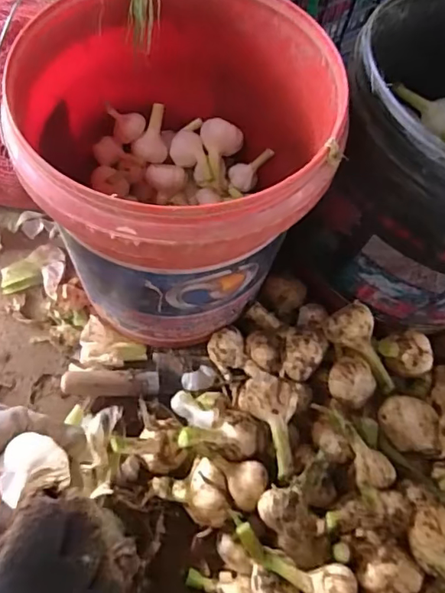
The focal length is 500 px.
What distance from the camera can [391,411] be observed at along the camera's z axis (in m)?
0.61

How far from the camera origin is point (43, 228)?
726 millimetres

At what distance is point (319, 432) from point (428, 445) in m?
0.11

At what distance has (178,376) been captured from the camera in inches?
26.84

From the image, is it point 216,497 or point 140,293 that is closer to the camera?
point 140,293

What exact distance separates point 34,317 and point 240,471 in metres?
0.32

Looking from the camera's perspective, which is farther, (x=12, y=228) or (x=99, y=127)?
(x=12, y=228)

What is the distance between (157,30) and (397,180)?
1.026ft

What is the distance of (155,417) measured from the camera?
63.8 cm

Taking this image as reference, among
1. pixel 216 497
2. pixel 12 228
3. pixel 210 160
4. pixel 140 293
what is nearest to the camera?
pixel 140 293

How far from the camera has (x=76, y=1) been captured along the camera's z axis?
1.408ft

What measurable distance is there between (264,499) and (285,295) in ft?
0.77

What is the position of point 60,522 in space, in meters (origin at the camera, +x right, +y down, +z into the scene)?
(-0.078, 0.099, 0.260)

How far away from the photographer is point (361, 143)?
0.47 m

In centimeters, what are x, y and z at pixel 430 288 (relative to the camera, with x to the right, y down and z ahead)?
(21.2, -2.0, 55.8)

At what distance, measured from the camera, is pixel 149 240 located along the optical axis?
1.211 ft

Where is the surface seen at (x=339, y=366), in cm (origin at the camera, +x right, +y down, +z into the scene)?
(13.0, 6.6, 62.9)

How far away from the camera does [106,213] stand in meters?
0.36

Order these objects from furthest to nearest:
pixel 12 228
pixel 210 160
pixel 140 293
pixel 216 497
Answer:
pixel 12 228 → pixel 210 160 → pixel 216 497 → pixel 140 293

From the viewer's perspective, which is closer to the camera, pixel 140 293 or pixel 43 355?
pixel 140 293

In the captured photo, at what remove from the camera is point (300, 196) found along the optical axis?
1.266ft

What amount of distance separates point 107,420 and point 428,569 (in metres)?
0.34

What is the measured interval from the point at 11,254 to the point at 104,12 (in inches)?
15.43
